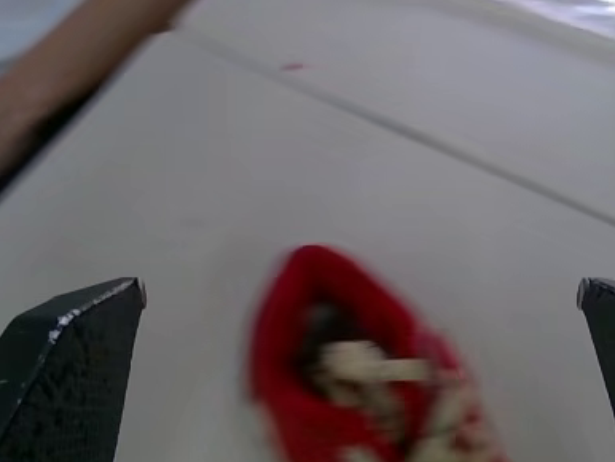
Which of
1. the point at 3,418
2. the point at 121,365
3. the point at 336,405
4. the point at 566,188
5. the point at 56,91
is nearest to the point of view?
the point at 3,418

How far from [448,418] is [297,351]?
5.2 centimetres

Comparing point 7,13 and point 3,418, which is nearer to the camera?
point 3,418

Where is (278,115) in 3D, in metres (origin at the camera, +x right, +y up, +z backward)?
(-0.013, 0.052, -0.285)

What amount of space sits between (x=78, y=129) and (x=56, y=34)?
7.17 inches

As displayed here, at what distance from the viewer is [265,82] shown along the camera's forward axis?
11.66 inches

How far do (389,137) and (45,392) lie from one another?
23.2 centimetres

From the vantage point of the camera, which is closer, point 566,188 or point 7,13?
point 566,188

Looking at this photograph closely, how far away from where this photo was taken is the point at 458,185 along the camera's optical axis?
266 mm

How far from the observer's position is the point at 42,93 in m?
0.407

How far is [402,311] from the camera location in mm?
206

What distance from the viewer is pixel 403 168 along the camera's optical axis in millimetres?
270

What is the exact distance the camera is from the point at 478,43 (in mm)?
310

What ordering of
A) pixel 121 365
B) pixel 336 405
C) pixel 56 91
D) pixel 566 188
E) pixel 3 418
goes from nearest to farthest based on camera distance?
pixel 3 418 < pixel 121 365 < pixel 336 405 < pixel 566 188 < pixel 56 91

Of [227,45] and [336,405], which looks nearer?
[336,405]

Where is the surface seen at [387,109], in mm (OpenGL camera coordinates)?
(37, 55, -289)

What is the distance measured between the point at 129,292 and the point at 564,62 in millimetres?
272

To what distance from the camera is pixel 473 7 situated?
32.2cm

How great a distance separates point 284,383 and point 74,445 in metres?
0.121

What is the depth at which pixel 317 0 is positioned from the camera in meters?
0.327

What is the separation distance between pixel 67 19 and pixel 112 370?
0.403 m

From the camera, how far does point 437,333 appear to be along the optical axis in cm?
21.6

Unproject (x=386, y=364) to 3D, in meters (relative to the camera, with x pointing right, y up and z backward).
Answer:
(0.024, -0.041, -0.194)
